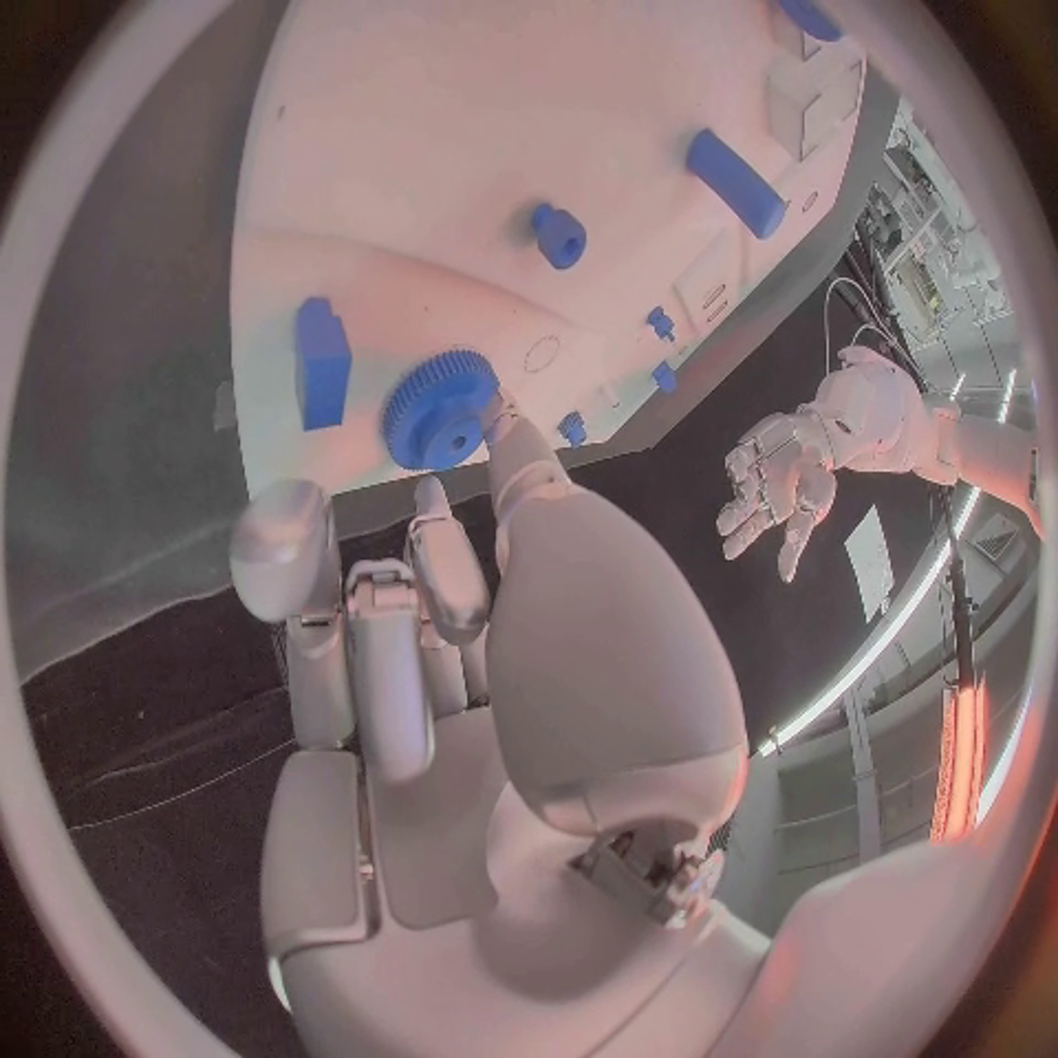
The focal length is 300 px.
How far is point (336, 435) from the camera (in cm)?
11.1
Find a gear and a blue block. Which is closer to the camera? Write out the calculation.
Gear: at (439, 406), depth ≈ 11.6 cm
Blue block: at (322, 360), depth ≈ 5.8 cm
Comparison: 5.8 < 11.6
Closer to the camera: blue block
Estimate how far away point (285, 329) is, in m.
0.064
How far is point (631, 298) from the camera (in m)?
0.152
